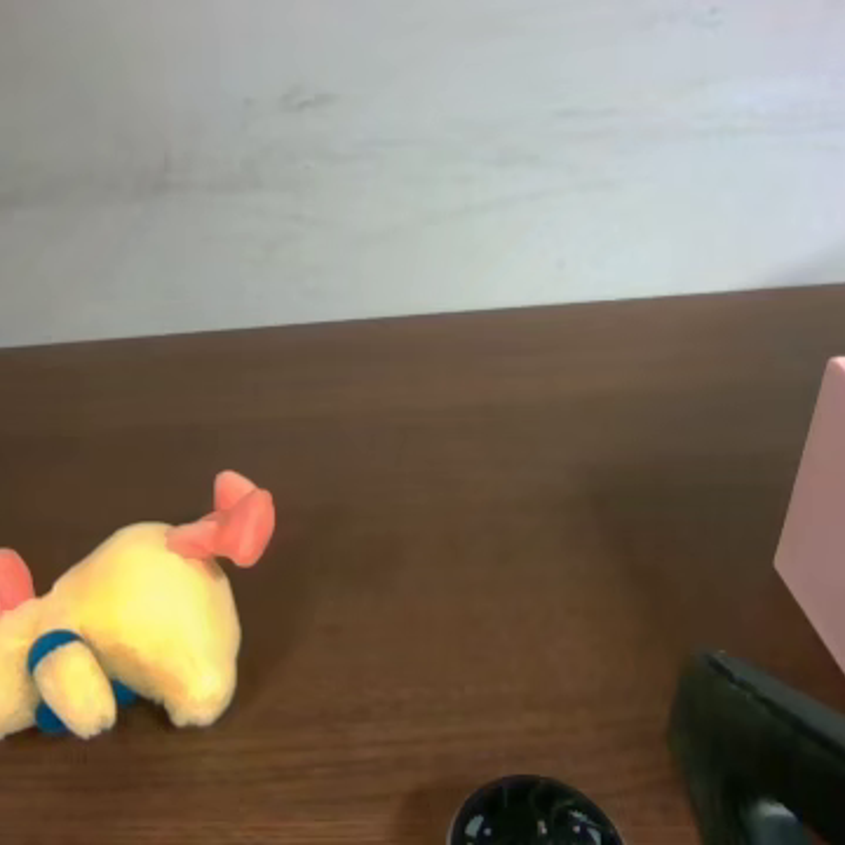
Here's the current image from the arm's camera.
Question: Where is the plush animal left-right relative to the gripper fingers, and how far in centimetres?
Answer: left by 6.9

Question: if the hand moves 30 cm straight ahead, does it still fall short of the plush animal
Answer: No.

